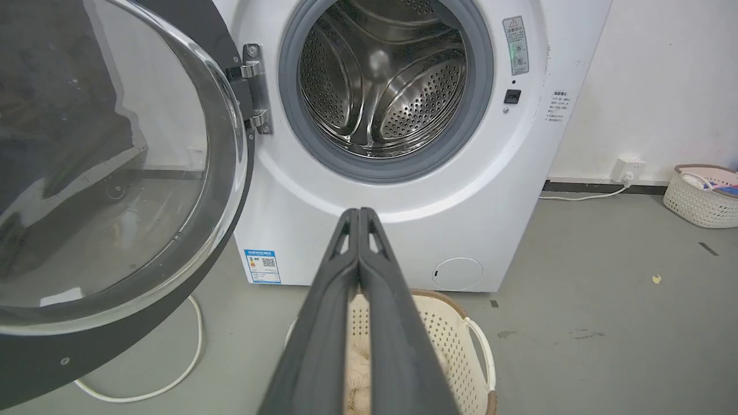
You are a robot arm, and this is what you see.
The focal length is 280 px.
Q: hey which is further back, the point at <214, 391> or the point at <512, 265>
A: point at <512, 265>
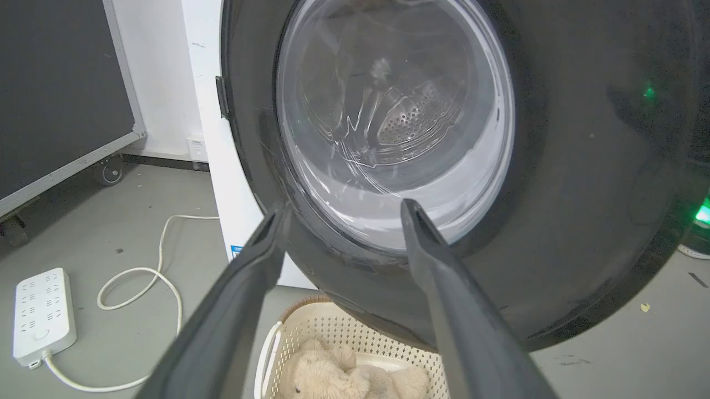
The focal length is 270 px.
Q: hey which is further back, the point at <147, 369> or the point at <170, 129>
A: point at <170, 129>
